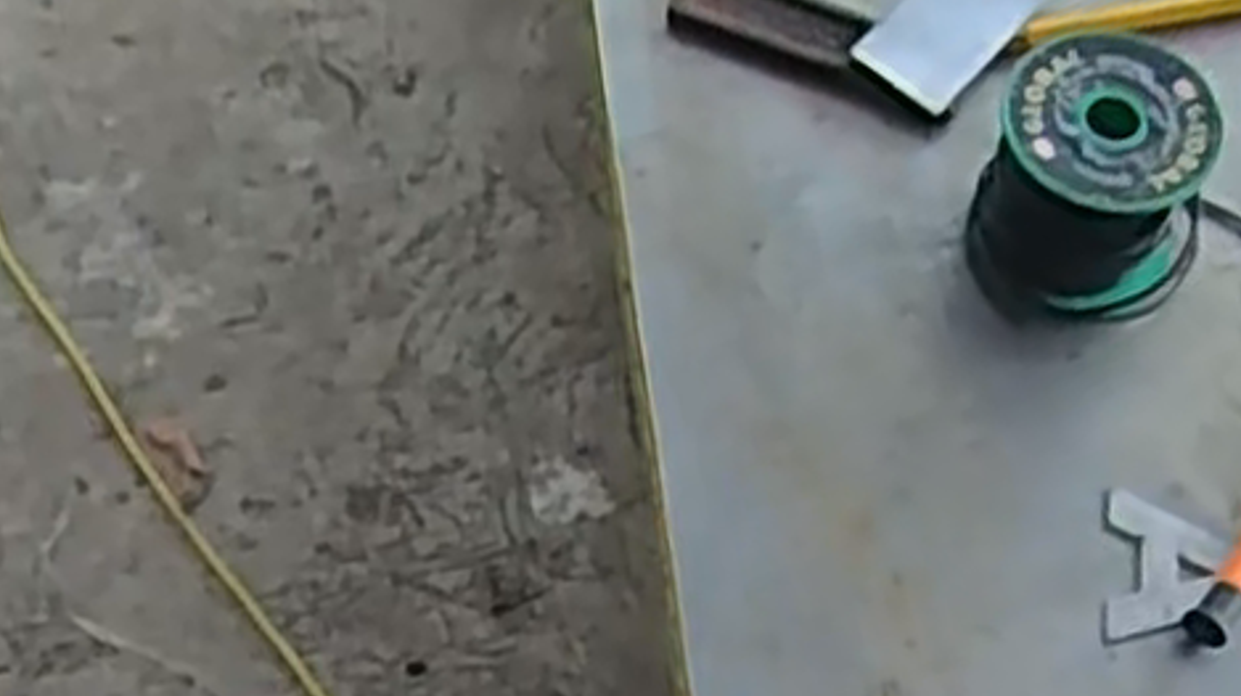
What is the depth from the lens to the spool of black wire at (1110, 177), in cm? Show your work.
Edge pixels: (1093, 34), (1093, 320)
Physical size across the view ≈ 9.5 cm
Apparent size = 320 - 34 = 286 px
Focal length ≈ 1860 px
Distance = focal length · physical size / apparent size = 1860 · 9.5 / 286 = 61.8 cm
